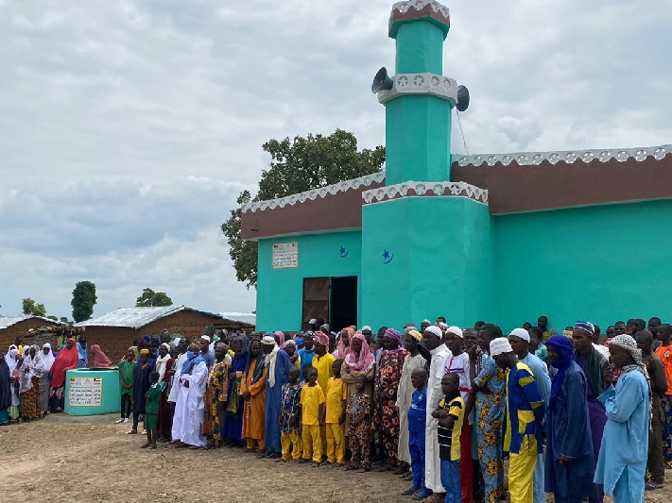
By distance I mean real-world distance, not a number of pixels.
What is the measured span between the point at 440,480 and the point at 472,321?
266 inches

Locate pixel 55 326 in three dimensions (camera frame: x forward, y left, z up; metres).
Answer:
(24.14, 9.34, -2.51)

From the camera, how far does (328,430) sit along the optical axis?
334 inches

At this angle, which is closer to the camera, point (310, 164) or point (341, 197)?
point (341, 197)

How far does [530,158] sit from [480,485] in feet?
26.4

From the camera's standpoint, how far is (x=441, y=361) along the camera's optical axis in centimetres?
652

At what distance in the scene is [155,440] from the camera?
10415 mm

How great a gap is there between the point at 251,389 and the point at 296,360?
0.71 m

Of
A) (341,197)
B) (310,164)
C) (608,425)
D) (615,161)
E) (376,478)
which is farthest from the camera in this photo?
(310,164)

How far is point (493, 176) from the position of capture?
1360cm

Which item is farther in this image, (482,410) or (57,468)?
(57,468)

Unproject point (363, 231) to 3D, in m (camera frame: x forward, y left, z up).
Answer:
(13.66, -0.53, 0.38)

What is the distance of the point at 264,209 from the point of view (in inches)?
672

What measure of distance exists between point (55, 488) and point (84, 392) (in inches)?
248

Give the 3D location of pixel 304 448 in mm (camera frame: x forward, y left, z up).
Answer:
(8674, 373, -2377)

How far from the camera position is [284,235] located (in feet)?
54.9

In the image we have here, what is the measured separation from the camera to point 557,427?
202 inches

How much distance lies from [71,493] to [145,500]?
1089 millimetres

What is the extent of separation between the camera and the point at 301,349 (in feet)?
32.3

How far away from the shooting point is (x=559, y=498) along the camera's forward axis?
5328 mm

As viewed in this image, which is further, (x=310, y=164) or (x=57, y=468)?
(x=310, y=164)

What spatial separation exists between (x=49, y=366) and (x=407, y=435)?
31.4ft

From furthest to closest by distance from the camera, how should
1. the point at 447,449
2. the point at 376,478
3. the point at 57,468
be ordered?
1. the point at 57,468
2. the point at 376,478
3. the point at 447,449
